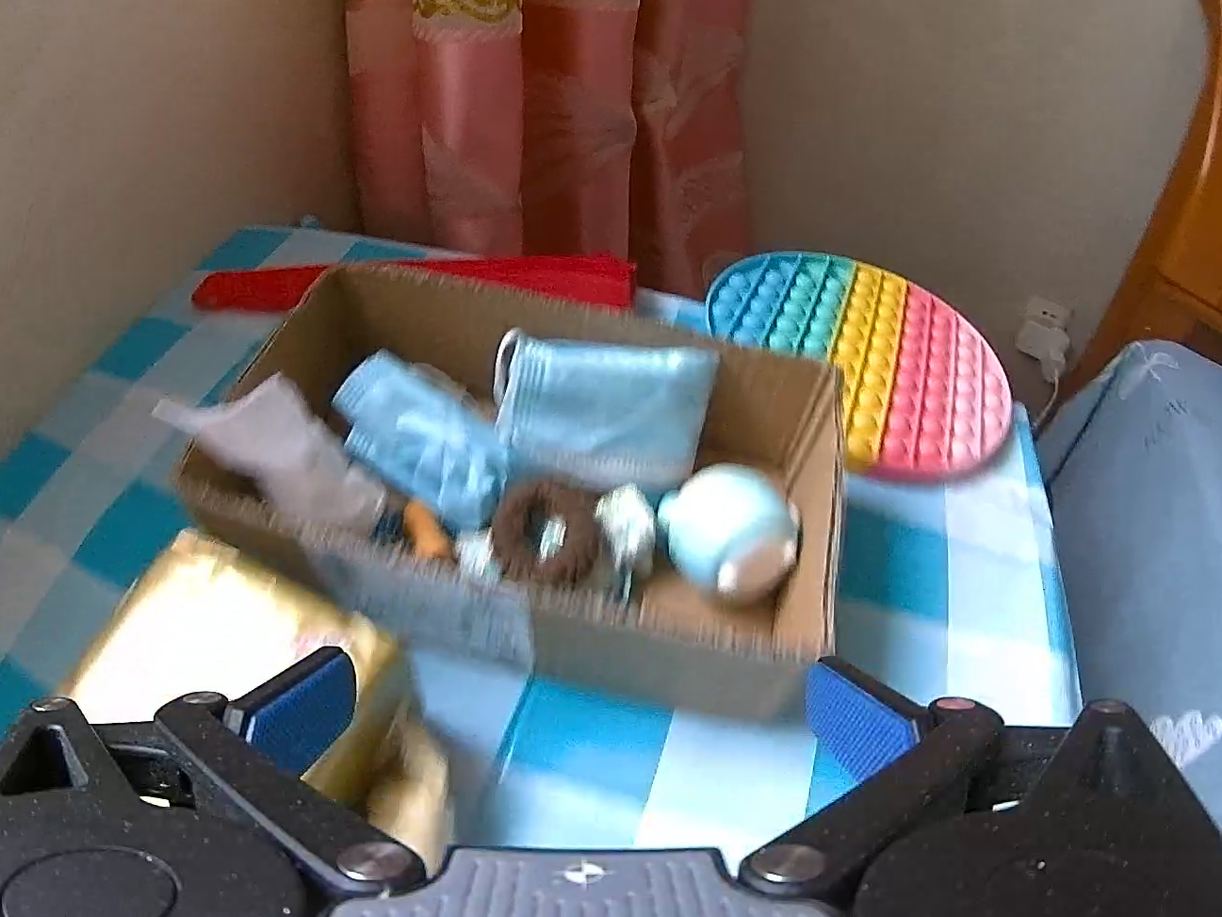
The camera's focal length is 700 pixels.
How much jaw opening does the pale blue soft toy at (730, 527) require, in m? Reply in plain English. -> The real-world width of the pale blue soft toy at (730, 527) is close to 0.046 meters.
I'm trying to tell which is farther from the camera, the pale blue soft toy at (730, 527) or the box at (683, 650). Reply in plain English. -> For the pale blue soft toy at (730, 527) versus the box at (683, 650), the deeper object is the pale blue soft toy.
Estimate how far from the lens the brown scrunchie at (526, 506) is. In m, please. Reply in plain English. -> The z-distance from the camera to the brown scrunchie at (526, 506) is 0.262 meters.
